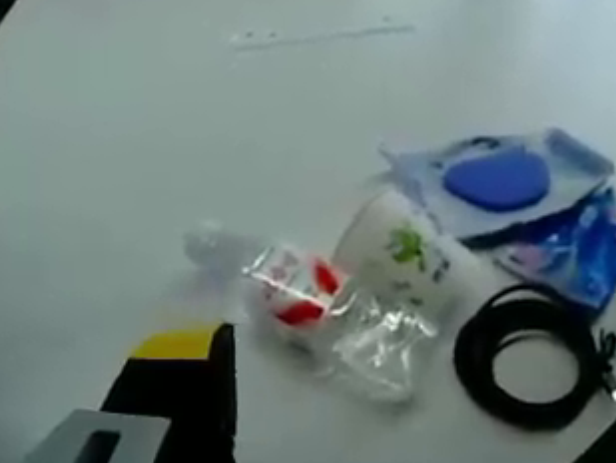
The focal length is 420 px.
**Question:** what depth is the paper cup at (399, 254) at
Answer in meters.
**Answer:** 0.265 m.

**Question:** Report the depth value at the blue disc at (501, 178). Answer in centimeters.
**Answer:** 36.2 cm.

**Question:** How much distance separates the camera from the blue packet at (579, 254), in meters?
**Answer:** 0.287 m.

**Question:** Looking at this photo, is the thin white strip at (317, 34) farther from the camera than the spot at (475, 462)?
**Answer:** Yes.

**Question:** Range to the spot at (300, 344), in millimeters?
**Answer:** 256 mm.

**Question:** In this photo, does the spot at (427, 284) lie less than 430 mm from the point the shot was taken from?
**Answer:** Yes.

